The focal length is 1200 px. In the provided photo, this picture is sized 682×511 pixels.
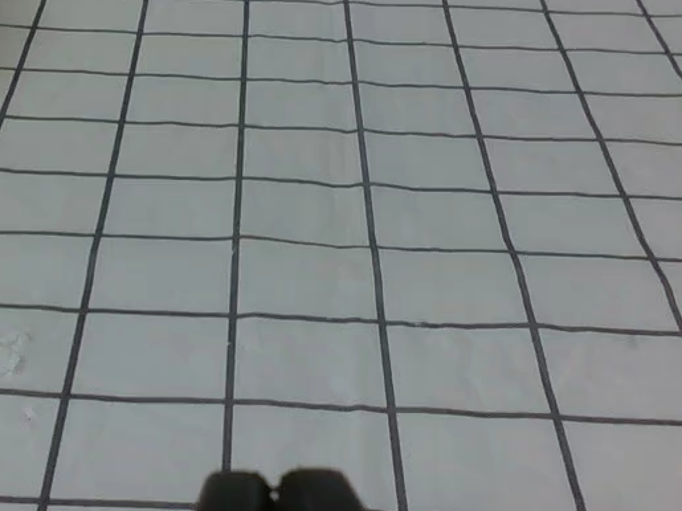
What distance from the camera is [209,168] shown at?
1.441ft

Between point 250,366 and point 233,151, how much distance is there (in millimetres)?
120

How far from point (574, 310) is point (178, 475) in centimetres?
14.5

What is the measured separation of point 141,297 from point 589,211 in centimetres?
16.7

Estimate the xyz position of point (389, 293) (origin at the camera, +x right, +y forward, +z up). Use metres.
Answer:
(0.016, 0.389, -0.012)

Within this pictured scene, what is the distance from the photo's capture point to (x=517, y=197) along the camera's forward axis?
0.441m

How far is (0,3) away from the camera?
0.533 meters

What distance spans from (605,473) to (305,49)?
9.93 inches

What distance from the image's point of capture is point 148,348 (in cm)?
35.6

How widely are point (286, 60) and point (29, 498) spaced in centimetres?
25.9

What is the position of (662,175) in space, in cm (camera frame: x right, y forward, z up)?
(11.9, 46.2, 3.0)

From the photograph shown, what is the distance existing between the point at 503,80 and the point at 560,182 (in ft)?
0.251

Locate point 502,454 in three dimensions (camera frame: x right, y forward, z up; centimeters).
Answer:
(4.4, 33.5, -5.5)

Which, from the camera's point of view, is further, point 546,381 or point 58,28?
point 58,28

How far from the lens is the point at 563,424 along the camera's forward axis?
348 mm

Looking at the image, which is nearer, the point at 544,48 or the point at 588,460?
the point at 588,460

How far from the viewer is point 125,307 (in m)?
0.371

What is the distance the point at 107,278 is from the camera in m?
0.381

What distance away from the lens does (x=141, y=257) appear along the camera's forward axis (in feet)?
1.286

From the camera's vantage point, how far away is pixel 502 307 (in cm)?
39.0
